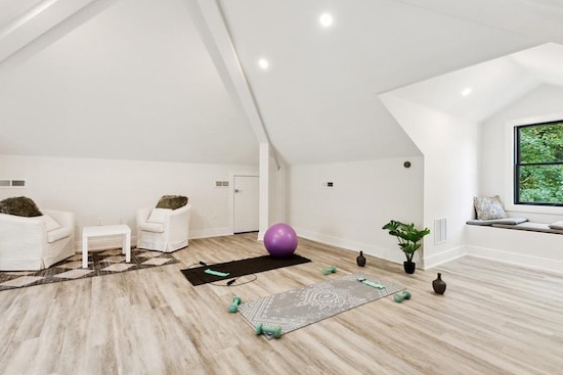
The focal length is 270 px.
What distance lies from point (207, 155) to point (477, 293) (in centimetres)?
516

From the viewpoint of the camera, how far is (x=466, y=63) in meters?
2.83

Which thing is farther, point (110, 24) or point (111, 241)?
point (111, 241)

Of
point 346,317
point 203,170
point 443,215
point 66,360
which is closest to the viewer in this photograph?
point 66,360

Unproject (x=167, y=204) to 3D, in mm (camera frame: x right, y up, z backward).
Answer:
(-2194, -326, -5151)

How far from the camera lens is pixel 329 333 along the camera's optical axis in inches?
92.8

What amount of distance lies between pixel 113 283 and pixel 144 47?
319cm

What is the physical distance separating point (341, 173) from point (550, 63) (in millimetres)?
3223

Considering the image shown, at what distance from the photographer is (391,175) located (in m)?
4.58

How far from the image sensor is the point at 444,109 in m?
4.38

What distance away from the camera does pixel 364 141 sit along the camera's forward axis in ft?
14.9

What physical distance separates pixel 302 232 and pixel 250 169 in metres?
2.04

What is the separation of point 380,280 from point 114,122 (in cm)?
483

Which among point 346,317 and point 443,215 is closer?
point 346,317

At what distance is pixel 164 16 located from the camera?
11.1 feet

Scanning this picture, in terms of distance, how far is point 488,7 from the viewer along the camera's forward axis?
5.58 feet

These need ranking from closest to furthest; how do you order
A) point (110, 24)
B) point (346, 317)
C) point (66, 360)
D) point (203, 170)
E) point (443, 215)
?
point (66, 360), point (346, 317), point (110, 24), point (443, 215), point (203, 170)

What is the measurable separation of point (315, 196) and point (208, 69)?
11.0ft

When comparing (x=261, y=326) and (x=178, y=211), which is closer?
(x=261, y=326)

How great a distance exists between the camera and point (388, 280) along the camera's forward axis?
361 centimetres

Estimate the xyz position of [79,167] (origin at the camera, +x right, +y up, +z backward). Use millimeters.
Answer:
(-3755, 386, -4914)

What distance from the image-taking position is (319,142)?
5199 mm

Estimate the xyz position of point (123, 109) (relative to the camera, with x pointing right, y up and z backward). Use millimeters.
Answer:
(-2638, 1301, -4407)
